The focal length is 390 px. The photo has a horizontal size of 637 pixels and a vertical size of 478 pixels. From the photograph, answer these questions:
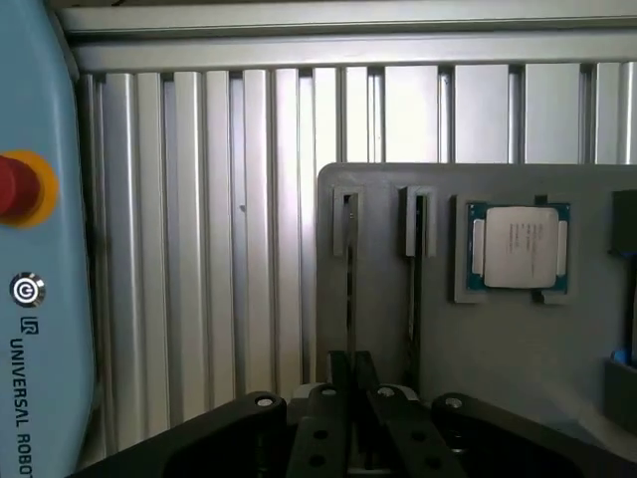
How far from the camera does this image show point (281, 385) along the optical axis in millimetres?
231

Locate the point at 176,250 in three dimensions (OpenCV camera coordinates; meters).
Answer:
(-0.083, 0.004, 0.231)

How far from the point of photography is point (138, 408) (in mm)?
233

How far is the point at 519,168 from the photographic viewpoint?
8.44 inches

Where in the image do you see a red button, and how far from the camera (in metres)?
(15, 187), 0.170 metres

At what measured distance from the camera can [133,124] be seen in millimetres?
227

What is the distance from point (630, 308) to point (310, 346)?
0.592 feet

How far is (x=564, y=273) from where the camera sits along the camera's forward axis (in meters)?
0.205

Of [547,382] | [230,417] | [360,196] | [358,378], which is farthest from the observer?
[547,382]

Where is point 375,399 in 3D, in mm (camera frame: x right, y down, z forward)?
(16, 42, 105)

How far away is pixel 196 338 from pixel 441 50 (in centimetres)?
21.7

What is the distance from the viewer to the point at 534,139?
0.220 m

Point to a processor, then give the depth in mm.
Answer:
(518, 247), 203 mm

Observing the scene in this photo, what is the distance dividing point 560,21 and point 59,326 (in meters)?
0.312

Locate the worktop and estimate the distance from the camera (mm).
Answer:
(229, 199), 228 mm

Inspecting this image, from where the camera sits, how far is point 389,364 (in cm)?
22.1

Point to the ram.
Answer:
[348,269]

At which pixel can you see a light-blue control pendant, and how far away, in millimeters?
[40, 299], 191 millimeters

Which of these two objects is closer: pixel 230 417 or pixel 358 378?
pixel 230 417

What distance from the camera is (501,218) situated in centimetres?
20.2

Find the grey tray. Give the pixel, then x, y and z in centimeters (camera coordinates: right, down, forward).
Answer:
[383, 349], at (3.7, 5.9, 22.1)

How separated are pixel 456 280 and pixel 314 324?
0.274 ft
